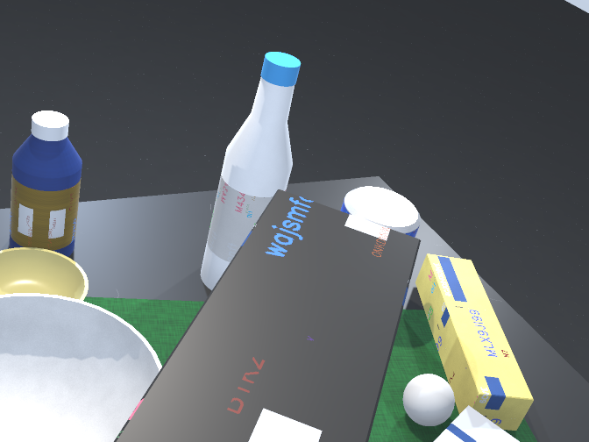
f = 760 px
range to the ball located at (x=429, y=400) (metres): 0.62
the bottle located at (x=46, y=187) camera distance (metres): 0.66
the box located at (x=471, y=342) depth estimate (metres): 0.68
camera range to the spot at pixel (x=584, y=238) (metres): 2.67
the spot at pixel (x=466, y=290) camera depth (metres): 0.75
